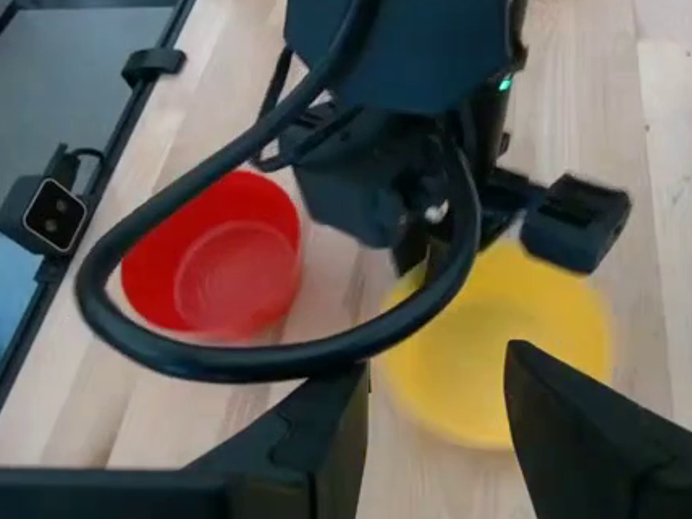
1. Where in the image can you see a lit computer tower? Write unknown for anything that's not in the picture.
unknown
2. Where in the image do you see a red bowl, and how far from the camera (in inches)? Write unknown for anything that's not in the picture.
(220, 270), 14.9 inches
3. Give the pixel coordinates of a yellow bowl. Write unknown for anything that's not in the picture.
(458, 372)
